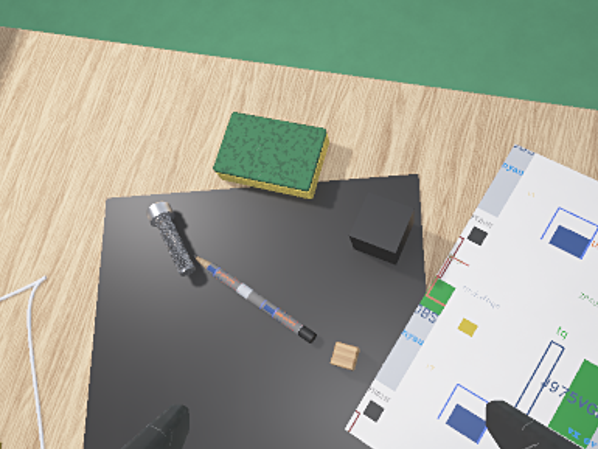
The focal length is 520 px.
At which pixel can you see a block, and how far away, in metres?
(345, 356), 0.432 metres

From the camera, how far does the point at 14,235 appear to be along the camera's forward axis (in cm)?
55.8

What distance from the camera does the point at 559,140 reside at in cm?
47.8

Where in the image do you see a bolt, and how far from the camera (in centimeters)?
(170, 236), 49.8 centimeters

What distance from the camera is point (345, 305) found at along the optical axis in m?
0.47

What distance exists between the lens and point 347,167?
51.0 cm

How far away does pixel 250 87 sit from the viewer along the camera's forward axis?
1.833 feet

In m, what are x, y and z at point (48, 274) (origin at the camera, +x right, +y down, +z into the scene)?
(-0.255, 0.052, 0.536)

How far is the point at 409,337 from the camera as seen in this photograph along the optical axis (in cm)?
44.5

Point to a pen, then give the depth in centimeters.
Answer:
(258,300), 47.1 centimeters

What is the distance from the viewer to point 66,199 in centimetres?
56.0

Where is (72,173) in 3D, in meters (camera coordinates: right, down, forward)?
(-0.242, -0.053, 0.568)

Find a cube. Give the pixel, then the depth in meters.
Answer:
[382, 227], 0.438 meters

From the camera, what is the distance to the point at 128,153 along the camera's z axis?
563mm

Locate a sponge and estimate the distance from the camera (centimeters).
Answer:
[272, 154], 49.7 centimeters
